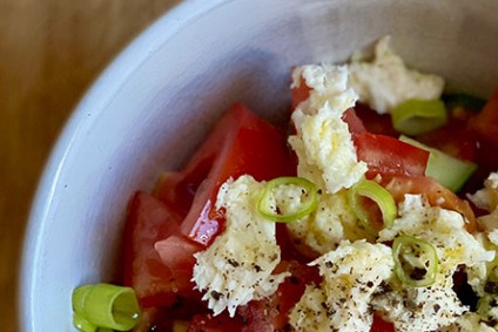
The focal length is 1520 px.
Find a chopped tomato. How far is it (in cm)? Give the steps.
Pixel: (226, 163)
Opposite edges: (181, 232), (267, 122)
Span in pixels = sqrt((267 - 181)**2 + (232 - 122)**2) = 140 px
True span ~ 3.2 cm
Depth = focal length * true span / span in pixels = 1520 * 3.2 / 140 = 34.7 cm
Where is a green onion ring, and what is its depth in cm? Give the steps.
Pixel: (106, 306)
Opposite edges: (71, 300), (140, 311)
Span in pixels = sqrt((140 - 71)**2 + (311 - 300)**2) = 70 px
True span ~ 1.6 cm
Depth = focal length * true span / span in pixels = 1520 * 1.6 / 70 = 34.7 cm
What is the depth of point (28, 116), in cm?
38.0
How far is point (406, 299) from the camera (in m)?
0.336
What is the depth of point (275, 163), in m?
0.352
